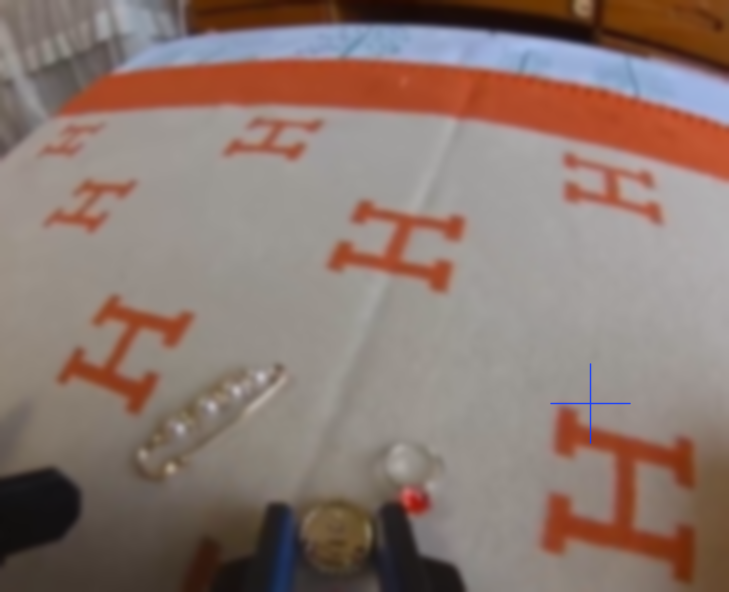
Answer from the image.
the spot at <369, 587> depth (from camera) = 11.3 cm
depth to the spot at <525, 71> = 32.5 cm
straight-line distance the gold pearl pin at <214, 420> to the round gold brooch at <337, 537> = 5.7 cm
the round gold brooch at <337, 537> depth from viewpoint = 11.6 cm
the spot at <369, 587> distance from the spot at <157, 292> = 13.9 cm
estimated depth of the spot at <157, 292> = 19.5 cm
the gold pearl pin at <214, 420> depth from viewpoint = 15.1 cm
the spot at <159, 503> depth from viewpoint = 13.2 cm
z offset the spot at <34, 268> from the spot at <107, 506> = 8.9 cm
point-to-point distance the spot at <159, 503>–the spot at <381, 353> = 8.2 cm
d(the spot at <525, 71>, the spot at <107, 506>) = 34.6 cm
